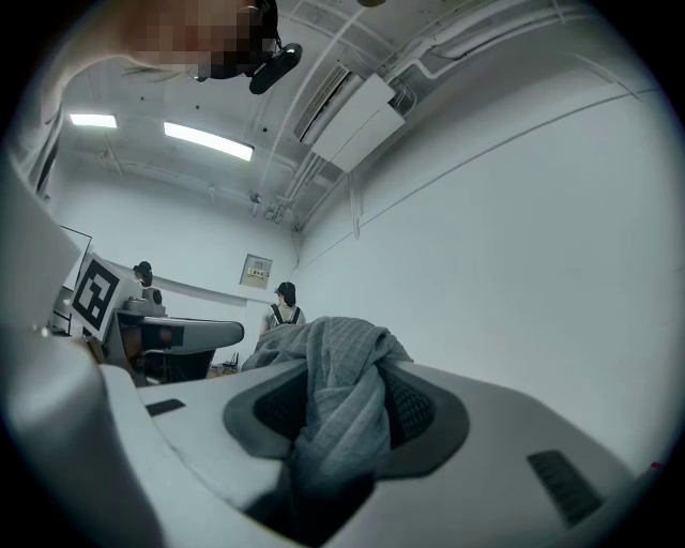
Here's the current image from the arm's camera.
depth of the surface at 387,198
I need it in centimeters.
Estimated at 141.1cm.
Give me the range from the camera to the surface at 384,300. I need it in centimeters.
Close to 116.4cm.
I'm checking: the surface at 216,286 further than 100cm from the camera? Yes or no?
yes
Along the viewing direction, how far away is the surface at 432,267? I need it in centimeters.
Maybe 91.0cm.
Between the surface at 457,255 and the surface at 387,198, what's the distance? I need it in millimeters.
About 899mm.
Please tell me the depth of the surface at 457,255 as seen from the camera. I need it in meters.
I'd estimate 0.797m.
